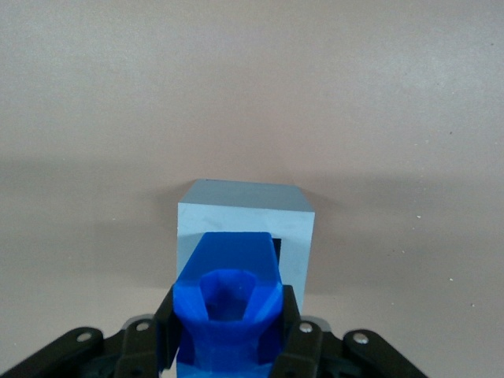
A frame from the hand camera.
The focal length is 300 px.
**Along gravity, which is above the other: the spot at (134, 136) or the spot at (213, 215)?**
the spot at (213, 215)

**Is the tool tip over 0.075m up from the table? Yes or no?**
yes

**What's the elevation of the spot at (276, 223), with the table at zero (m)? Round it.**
about 0.08m

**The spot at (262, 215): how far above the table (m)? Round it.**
about 0.08m

